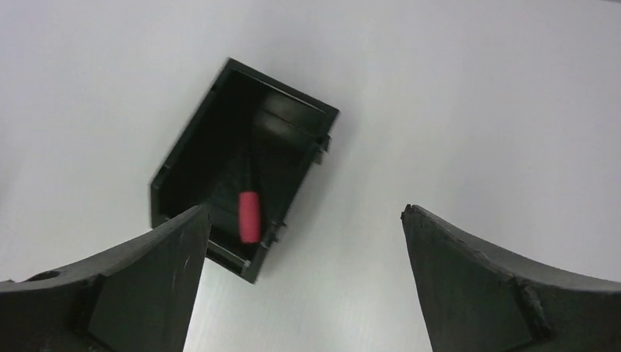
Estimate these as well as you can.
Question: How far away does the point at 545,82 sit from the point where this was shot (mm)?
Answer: Depth: 410 millimeters.

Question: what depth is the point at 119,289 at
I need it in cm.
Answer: Around 7.9 centimeters.

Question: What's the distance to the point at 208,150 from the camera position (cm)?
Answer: The point at 208,150 sits about 35.3 centimeters away.

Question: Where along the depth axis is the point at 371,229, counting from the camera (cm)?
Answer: Roughly 37.0 centimeters.

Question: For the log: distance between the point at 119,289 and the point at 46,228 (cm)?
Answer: Around 38.0 centimeters, point to point.

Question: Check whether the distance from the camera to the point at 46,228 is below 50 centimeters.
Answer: yep

